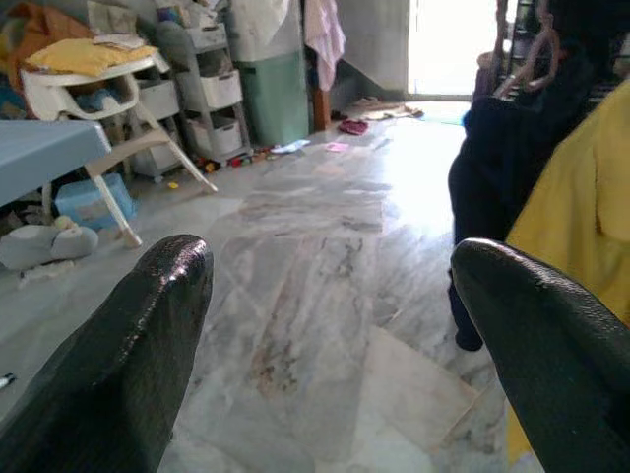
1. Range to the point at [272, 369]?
approximately 106.5 cm
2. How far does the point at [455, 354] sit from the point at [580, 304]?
approximately 107.0 cm
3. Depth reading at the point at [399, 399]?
approximately 95.3 cm
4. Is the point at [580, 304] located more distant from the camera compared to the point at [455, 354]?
no
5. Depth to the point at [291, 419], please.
approximately 93.9 cm
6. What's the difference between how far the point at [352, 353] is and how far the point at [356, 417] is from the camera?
approximately 15.4 cm
